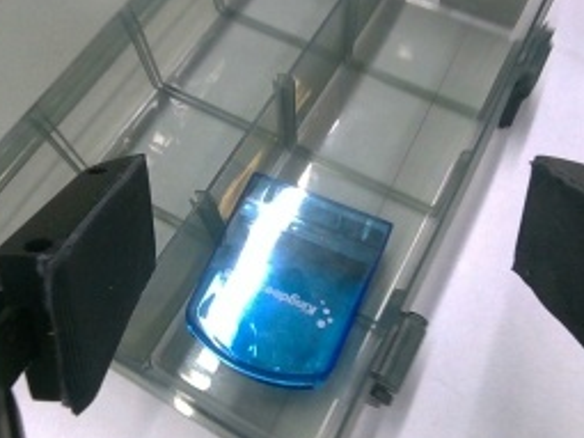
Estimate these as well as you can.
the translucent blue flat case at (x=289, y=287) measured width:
5.0 cm.
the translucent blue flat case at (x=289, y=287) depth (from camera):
15.8 cm.
